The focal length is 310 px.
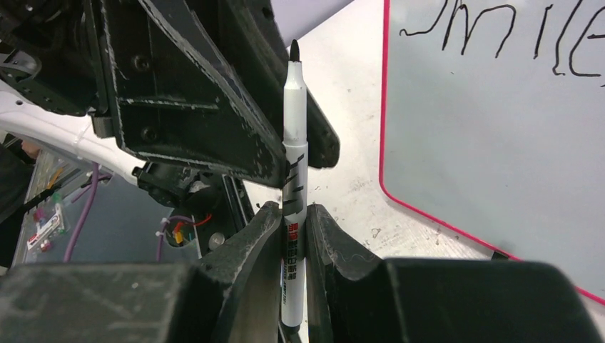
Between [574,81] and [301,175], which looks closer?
[301,175]

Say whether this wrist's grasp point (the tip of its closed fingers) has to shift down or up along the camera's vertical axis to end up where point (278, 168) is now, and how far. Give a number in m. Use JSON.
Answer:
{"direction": "up", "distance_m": 0.019}

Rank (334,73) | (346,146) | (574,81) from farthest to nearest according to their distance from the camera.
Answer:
1. (334,73)
2. (346,146)
3. (574,81)

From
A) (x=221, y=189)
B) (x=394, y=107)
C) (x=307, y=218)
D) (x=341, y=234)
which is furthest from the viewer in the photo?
(x=221, y=189)

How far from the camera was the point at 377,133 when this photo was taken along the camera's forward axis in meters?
0.476

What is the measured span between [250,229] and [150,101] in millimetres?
73

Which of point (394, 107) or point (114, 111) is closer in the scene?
point (114, 111)

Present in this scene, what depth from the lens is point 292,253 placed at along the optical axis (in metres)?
0.130

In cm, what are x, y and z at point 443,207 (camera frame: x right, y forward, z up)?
(15.9, 34.2, -4.0)

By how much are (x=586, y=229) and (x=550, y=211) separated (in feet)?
0.085

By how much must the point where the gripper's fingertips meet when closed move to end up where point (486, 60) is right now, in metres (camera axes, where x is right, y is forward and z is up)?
(0.145, 0.084, 0.102)

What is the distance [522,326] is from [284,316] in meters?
0.132

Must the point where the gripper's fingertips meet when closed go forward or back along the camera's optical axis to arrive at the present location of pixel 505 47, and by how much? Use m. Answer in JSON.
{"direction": "forward", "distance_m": 0.071}

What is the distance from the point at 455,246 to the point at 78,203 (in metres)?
0.813

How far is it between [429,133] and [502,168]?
0.230ft

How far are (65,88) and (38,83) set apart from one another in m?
0.015

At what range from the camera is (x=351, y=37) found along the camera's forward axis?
0.615 m

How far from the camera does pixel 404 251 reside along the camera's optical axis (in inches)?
14.76

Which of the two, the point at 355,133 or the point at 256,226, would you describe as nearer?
the point at 256,226

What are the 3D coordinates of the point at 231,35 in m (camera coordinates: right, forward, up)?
(-0.031, 0.137, 0.060)

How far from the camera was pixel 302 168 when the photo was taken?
117 mm

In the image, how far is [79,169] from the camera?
831 mm

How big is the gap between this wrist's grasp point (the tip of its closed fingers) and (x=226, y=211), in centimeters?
38.4

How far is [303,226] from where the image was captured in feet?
0.418

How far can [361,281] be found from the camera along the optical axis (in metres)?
0.040

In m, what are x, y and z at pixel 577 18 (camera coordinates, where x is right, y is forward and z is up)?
(0.169, 0.186, 0.092)

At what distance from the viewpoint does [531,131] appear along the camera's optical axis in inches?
9.32
